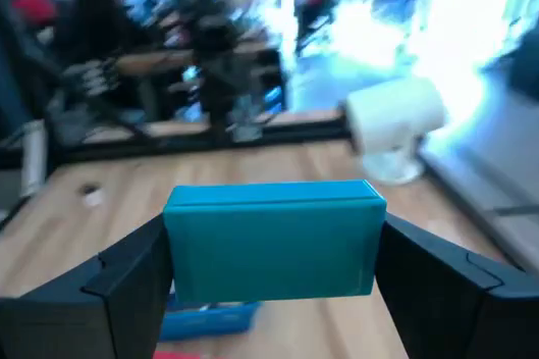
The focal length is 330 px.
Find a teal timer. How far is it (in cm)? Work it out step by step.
Pixel: (274, 241)
Opposite edges: (273, 184), (277, 299)
Span in the image = √((277 − 273)² + (299 − 184)²) = 115 px
Actual span ≈ 3.7 cm
Distance = focal length × actual span / span in the image = 330 × 3.7 / 115 = 10.6 cm
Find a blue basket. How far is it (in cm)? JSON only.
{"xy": [215, 321], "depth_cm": 32.6}
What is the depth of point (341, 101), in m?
0.565
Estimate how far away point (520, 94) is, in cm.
274.6
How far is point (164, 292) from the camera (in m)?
0.092
